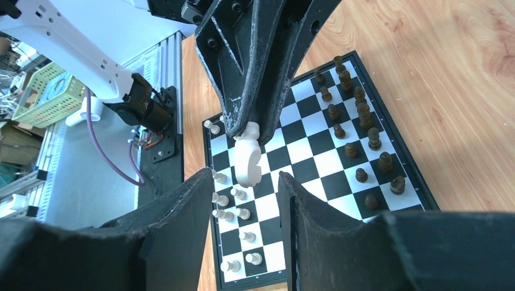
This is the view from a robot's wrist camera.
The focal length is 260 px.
**Question:** If the gripper were to line up with the board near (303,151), would it shift left or right? Use a full sentence.
**Answer:** Aligning the TCP with the board requires a shift to the right.

**Question:** Going 8 cm along the direction the fingers point: short of the board still? (Y/N)
**Answer:** Y.

